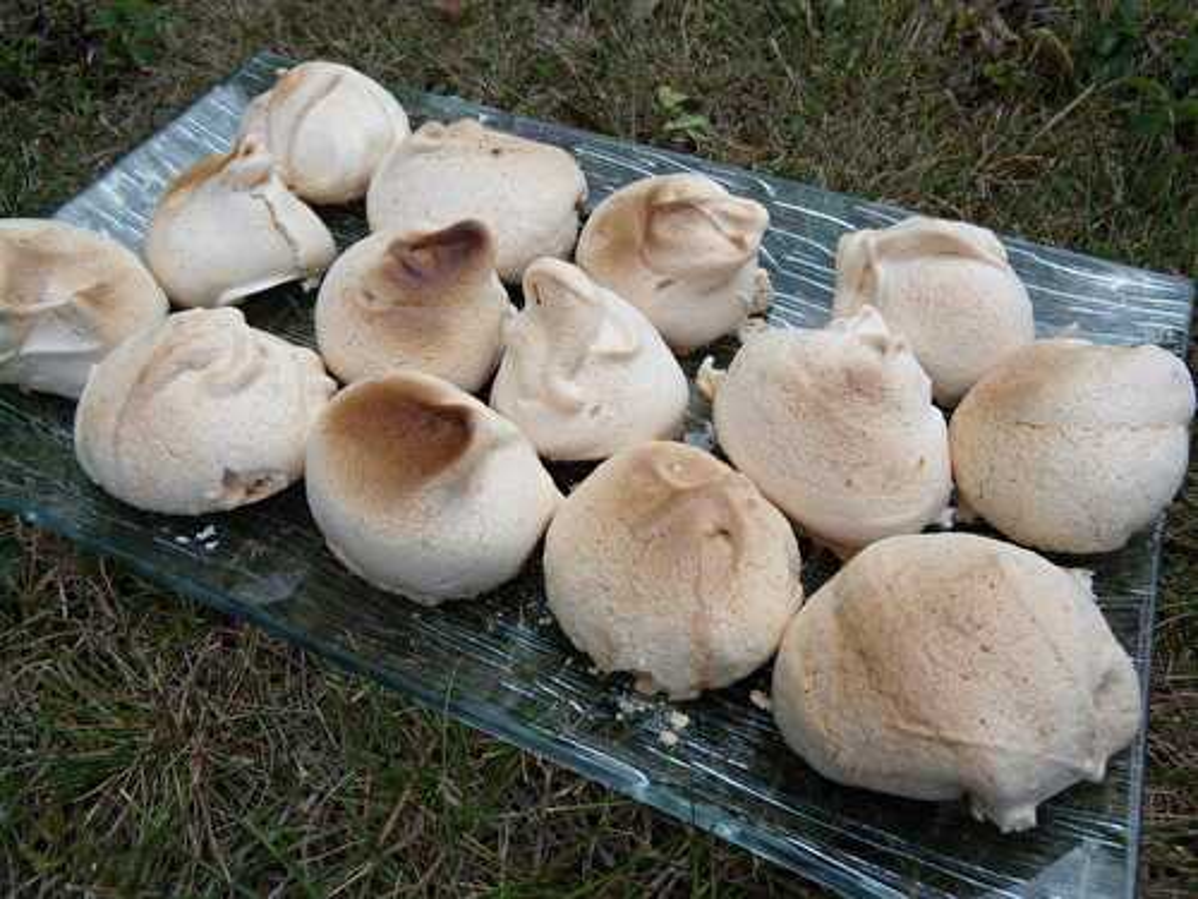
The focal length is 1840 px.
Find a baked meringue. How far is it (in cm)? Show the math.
Position in the image: (954, 674)
Edge pixels: (777, 660), (1136, 698)
Span in pixels = √((1136 − 777)² + (698 − 660)²) = 361 px
True span ≈ 7.5 cm
Distance from the camera = focal length × true span ÷ span in pixels = 1840 × 7.5 ÷ 361 = 38.2 cm
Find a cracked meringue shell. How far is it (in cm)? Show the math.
Position in the image: (200, 415)
Edge pixels: (75, 447), (331, 382)
Span in pixels = √((331 − 75)² + (447 − 382)²) = 264 px
True span ≈ 6.3 cm
Distance from the camera = focal length × true span ÷ span in pixels = 1840 × 6.3 ÷ 264 = 43.9 cm
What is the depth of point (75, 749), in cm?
44.0
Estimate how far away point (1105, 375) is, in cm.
42.4
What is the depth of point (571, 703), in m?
0.416
